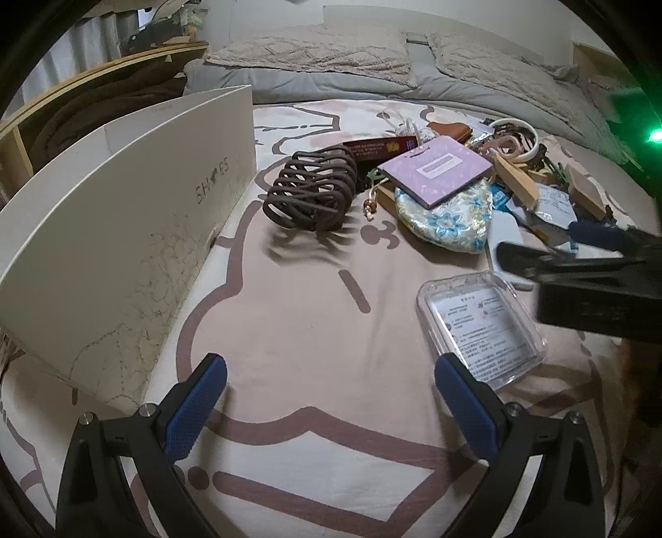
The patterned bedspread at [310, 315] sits 6 inches from the camera.
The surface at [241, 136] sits 9 inches from the camera.
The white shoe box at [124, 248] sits 4 inches from the camera.
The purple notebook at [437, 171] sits 8 inches from the camera.
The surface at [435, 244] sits 7 inches from the camera.
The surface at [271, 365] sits 5 inches from the camera.
